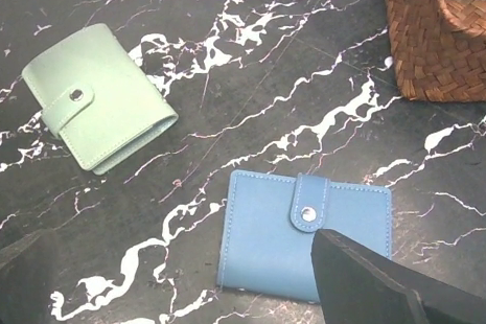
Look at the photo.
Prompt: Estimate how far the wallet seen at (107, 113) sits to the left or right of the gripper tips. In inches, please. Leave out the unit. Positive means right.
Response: -2.2

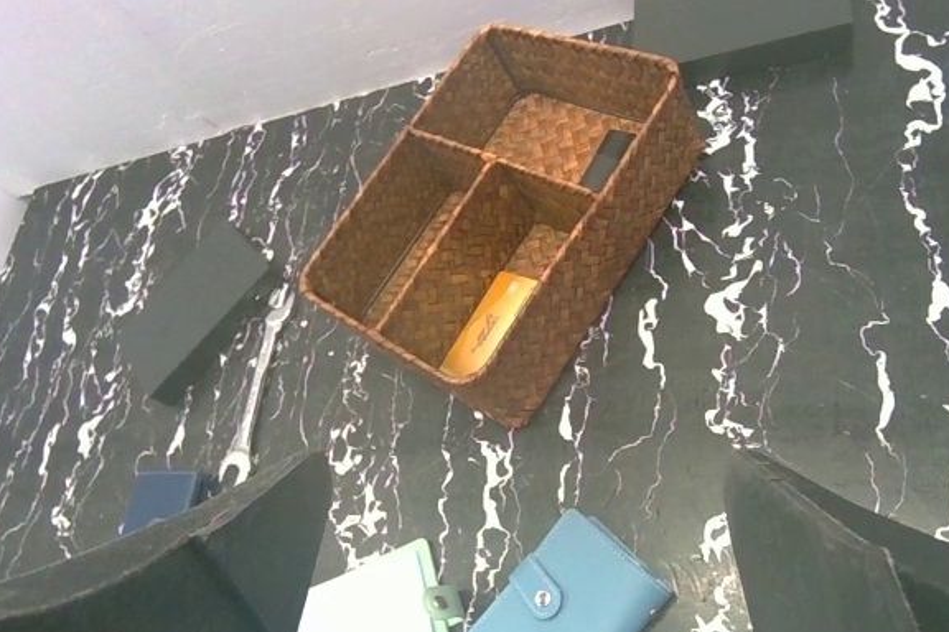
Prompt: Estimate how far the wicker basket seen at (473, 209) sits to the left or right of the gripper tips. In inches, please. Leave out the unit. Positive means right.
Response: -1.5

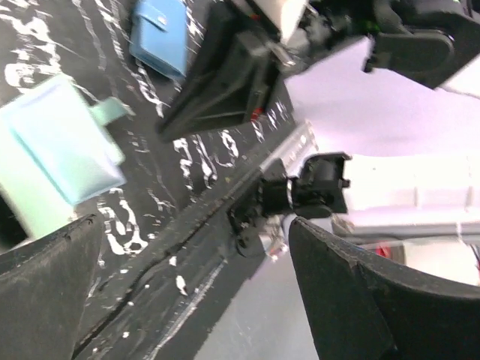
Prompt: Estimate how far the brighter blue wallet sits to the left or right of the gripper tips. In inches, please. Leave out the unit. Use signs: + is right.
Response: -1.8

